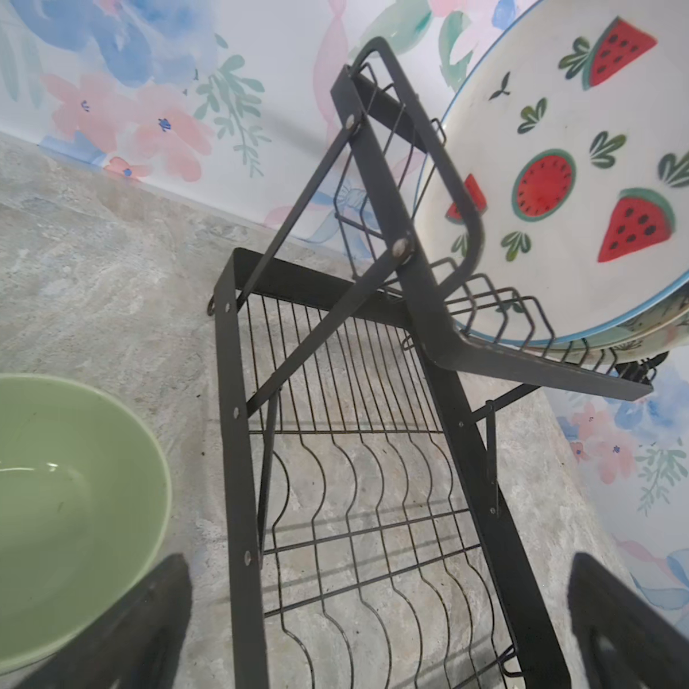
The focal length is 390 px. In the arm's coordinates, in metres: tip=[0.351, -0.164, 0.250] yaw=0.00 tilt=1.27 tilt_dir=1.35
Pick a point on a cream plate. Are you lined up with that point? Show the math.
Cream plate: pixel (619, 123)
Going straight down, the gripper lands at: (149, 671)
Gap right in the image ≈ 0.090 m
Gap up in the image ≈ 0.197 m
Image right, in the arm's axes = (cos(yaw), sin(yaw)) = (cos(0.00), sin(0.00)) = (1.000, 0.000)
Image up, in the arm's axes = (-sin(yaw), cos(yaw)) = (0.000, 1.000)
Move = gap right * image right + gap up * image up = 0.090 * (1.000, 0.000) + 0.197 * (0.000, 1.000) = (0.090, 0.197) m
Goal = tip + move = (0.351, -0.164) + (0.090, 0.197) = (0.441, 0.033) m
Distance to move = sqrt(0.090^2 + 0.197^2) = 0.217 m
Lined up (within 0.02 m)? 0.217 >= 0.02, so no
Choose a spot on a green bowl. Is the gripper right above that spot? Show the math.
Green bowl: pixel (3, 479)
Going straight down, the gripper lands at: (149, 671)
Gap right in the image ≈ -0.109 m
Gap up in the image ≈ 0.071 m
Image right, in the arm's axes = (cos(yaw), sin(yaw)) = (cos(0.00), sin(0.00)) = (1.000, 0.000)
Image up, in the arm's axes = (-sin(yaw), cos(yaw)) = (0.000, 1.000)
Move = gap right * image right + gap up * image up = -0.109 * (1.000, 0.000) + 0.071 * (0.000, 1.000) = (-0.109, 0.071) m
Goal = tip + move = (0.351, -0.164) + (-0.109, 0.071) = (0.242, -0.093) m
Distance to move = sqrt((-0.109)^2 + 0.071^2) = 0.130 m
Lined up (within 0.02 m)? 0.130 >= 0.02, so no
